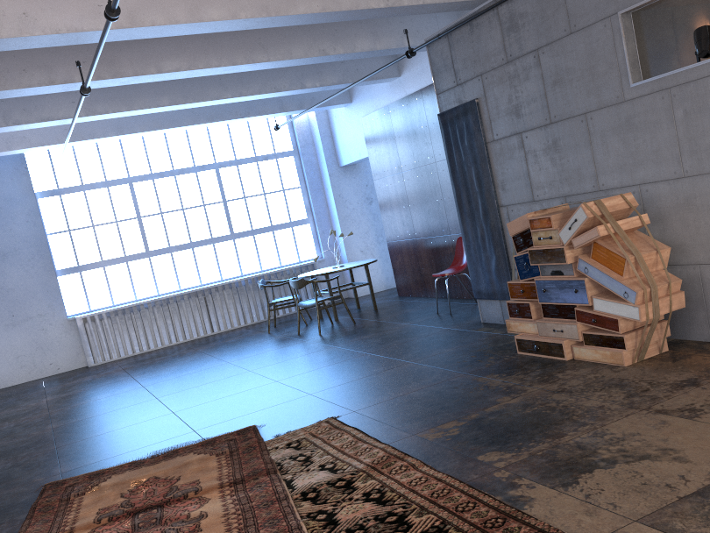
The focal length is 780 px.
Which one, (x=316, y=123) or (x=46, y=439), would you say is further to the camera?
(x=316, y=123)

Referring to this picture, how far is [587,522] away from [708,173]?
3312mm

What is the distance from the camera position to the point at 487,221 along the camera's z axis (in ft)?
27.9

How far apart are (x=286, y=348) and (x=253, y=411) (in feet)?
11.0

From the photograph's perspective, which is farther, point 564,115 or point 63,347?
point 63,347

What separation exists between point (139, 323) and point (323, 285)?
133 inches

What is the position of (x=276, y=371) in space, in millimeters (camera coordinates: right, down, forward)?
(-897, 1209, 9031)

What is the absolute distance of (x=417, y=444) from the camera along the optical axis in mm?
5120

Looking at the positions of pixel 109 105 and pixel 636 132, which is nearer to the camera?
pixel 636 132

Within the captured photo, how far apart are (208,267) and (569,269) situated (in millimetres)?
9253

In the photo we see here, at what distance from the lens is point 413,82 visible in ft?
38.0

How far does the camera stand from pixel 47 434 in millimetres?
8368

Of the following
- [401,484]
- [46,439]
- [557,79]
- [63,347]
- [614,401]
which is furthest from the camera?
[63,347]

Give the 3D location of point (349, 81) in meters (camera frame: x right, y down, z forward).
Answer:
(-0.08, -2.73, 11.57)

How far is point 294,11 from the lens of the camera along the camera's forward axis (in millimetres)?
7258

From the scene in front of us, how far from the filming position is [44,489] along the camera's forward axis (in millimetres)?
6070

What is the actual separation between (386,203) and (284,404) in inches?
260

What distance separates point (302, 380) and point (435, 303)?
4.00 meters

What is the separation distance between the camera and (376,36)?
377 inches

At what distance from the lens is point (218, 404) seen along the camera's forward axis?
25.9ft

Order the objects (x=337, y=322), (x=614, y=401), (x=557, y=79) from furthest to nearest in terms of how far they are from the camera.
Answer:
(x=337, y=322), (x=557, y=79), (x=614, y=401)

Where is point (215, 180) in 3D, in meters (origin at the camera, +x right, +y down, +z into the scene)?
(-2.54, -1.57, 14.52)

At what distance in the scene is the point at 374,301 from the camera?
41.1ft
